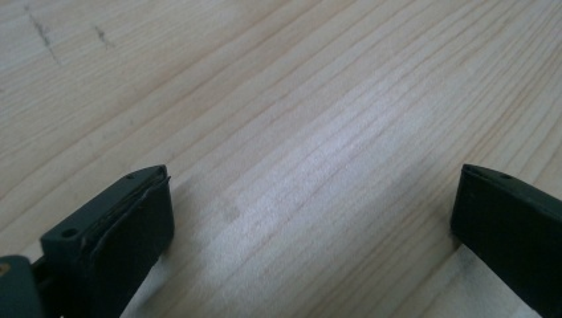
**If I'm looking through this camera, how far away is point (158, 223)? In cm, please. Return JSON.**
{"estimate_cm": 7.8}

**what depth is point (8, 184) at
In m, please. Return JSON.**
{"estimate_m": 0.104}

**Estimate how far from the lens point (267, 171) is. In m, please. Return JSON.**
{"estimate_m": 0.106}

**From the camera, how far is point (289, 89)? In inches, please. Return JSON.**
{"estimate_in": 4.7}

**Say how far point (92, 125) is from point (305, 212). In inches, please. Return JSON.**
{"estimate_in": 3.5}

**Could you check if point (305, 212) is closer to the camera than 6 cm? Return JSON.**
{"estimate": false}

